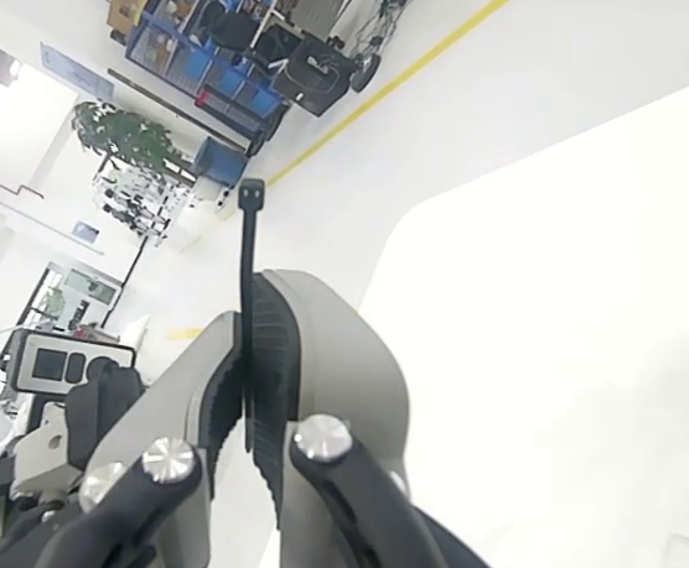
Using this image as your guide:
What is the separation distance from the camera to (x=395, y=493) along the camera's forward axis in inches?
3.22

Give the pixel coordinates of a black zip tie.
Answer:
(249,250)

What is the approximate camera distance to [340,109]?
3764mm

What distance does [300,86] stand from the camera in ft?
12.75

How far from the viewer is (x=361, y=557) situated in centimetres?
7.5

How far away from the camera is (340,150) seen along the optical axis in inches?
132.59

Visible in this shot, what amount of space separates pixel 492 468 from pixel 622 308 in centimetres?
12.9

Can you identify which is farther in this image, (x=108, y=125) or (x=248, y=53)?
(x=108, y=125)

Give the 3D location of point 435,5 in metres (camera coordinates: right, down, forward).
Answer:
(0.437, -1.477, 3.150)

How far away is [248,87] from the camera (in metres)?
5.01

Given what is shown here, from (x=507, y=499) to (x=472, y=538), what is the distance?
0.04m

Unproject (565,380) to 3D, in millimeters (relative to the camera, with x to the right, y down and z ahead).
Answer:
(134, 63, 378)

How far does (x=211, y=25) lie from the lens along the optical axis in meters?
4.39

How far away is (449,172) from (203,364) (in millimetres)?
2126

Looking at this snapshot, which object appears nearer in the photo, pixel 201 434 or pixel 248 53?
pixel 201 434

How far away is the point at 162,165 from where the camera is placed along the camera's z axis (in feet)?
17.52

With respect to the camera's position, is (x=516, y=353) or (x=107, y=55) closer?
(x=516, y=353)

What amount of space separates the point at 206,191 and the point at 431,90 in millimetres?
3435
